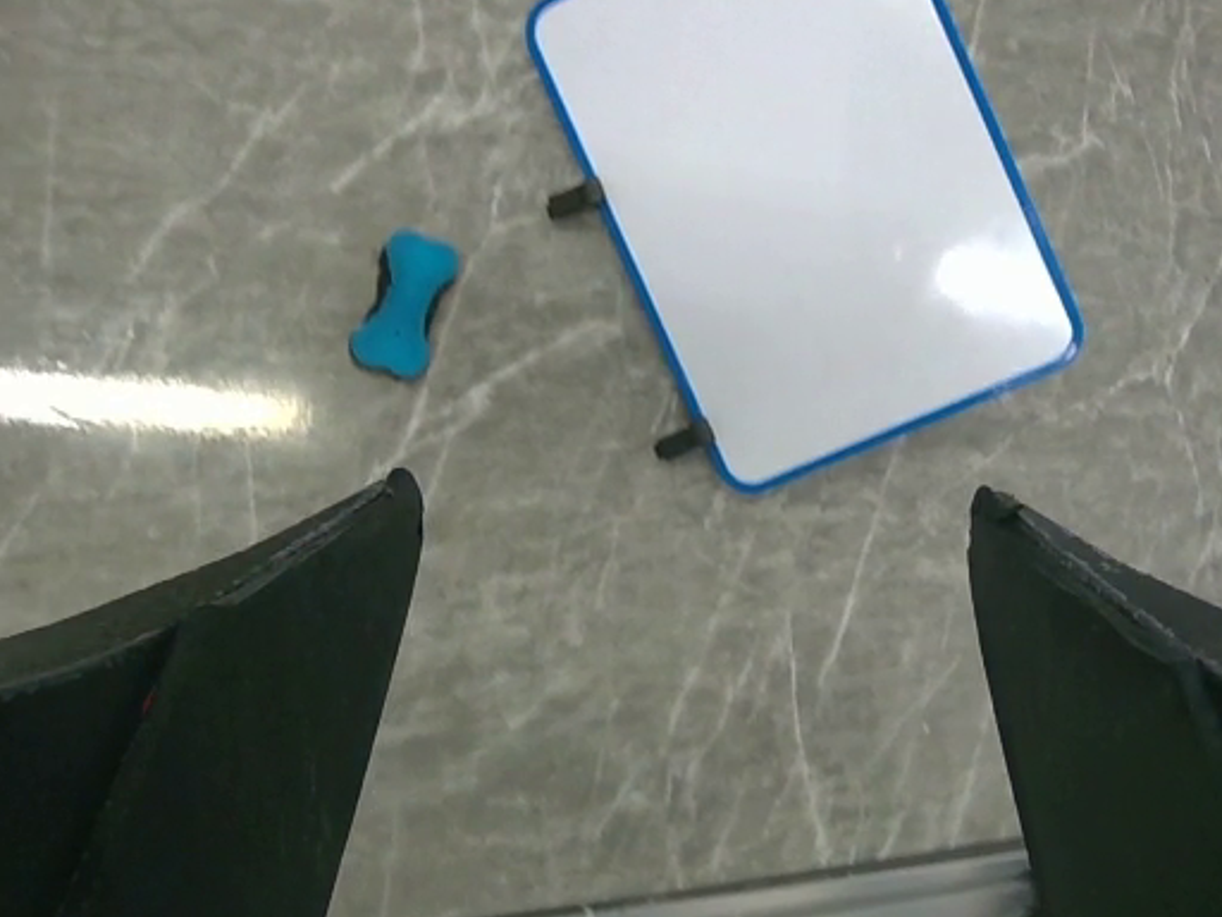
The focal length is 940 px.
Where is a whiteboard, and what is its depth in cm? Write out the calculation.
Pixel: (764, 89)
Endpoints: (619, 247), (979, 88)
Span in pixels = sqrt((979 - 619)^2 + (247 - 88)^2) = 394 px
True span: about 21.0 cm
Depth = focal length * true span / span in pixels = 940 * 21.0 / 394 = 50.1 cm
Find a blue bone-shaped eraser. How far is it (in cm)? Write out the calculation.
Pixel: (418, 268)
Endpoints: (381, 371), (429, 239)
Span in pixels = sqrt((429 - 381)^2 + (371 - 239)^2) = 140 px
True span: about 7.3 cm
Depth = focal length * true span / span in pixels = 940 * 7.3 / 140 = 49.0 cm
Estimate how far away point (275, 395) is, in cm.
45.7
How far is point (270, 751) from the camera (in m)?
0.103
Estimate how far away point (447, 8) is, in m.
0.524
